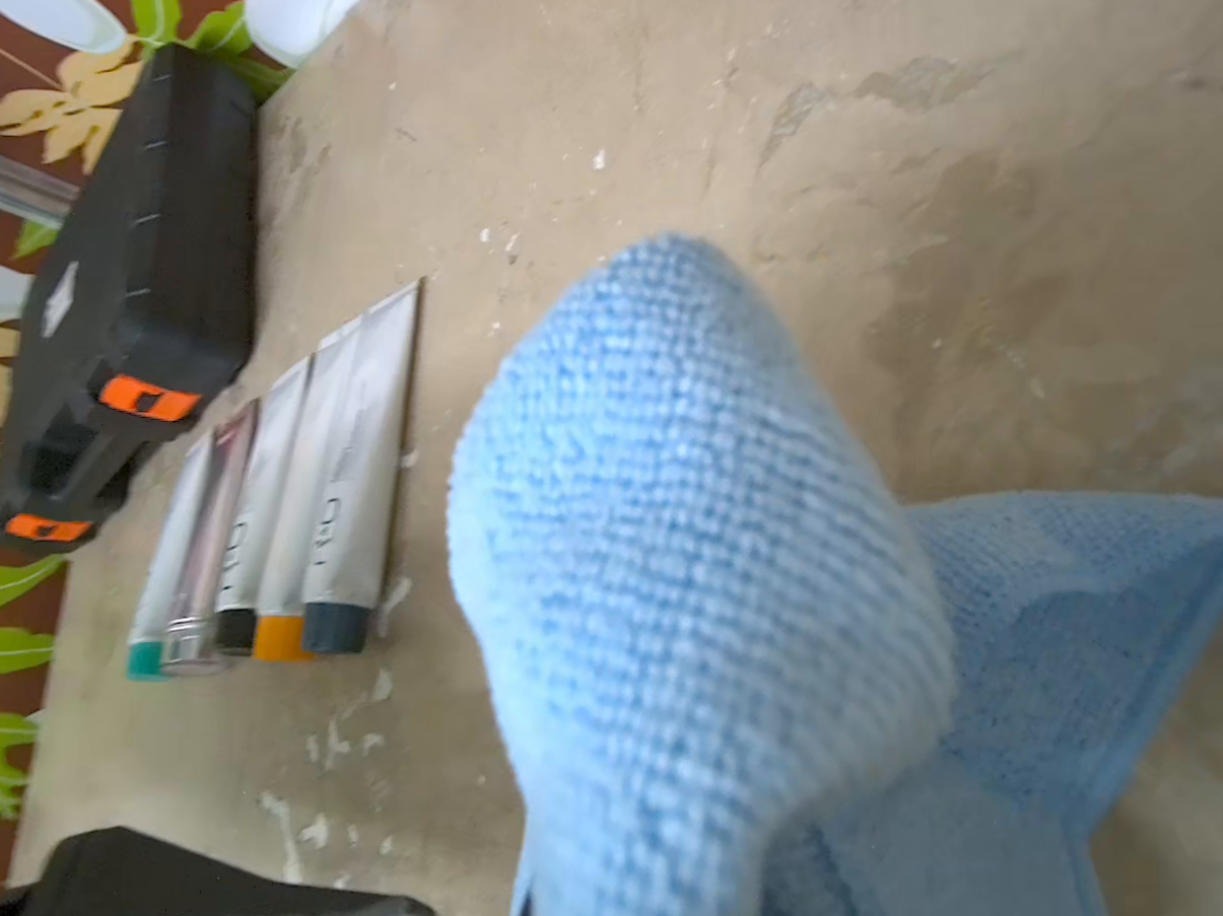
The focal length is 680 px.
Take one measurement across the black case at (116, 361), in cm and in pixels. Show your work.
Real size ≈ 41.1 cm
Edges: (20, 547), (253, 102)
Apparent size = √((253 − 20)² + (547 − 102)²) = 502 px
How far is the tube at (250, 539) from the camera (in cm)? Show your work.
Real size ≈ 15.9 cm
Edges: (227, 655), (284, 373)
Apparent size = √((284 − 227)² + (655 − 373)²) = 288 px
Distance = focal length × real size / apparent size = 680 × 15.9 / 288 = 37.5 cm
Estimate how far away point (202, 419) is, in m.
0.523
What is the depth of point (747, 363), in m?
0.067
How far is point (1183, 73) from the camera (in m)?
0.156
